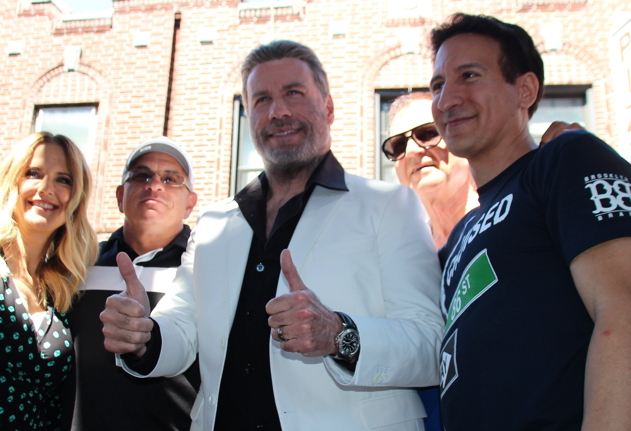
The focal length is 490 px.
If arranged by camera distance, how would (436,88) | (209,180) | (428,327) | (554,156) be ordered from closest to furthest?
1. (554,156)
2. (428,327)
3. (436,88)
4. (209,180)

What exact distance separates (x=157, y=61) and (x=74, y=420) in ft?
19.3

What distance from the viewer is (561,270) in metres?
1.32

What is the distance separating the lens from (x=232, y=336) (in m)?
1.96

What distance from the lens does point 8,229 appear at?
257 cm

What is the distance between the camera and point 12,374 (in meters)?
2.27

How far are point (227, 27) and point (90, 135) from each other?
99.8 inches

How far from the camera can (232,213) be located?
2320 millimetres

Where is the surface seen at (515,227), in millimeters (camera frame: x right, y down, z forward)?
(588, 34, 1434)

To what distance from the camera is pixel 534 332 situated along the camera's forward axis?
1293mm

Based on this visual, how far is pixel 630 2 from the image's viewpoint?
6.57m

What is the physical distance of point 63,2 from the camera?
7.65 metres

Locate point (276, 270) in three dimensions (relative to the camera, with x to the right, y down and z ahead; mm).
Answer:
(-160, 223, 2007)

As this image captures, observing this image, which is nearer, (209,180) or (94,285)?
(94,285)

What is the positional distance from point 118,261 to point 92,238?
130cm

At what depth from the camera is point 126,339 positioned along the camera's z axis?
1718mm

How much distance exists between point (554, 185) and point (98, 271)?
2.50 m

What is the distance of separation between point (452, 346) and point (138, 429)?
5.47ft

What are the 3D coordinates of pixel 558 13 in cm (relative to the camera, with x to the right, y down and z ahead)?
(331, -276, 664)

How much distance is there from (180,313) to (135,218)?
1.13 metres

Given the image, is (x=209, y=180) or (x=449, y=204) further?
(x=209, y=180)

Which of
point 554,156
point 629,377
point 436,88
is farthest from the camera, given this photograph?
point 436,88

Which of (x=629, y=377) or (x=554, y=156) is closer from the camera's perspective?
(x=629, y=377)
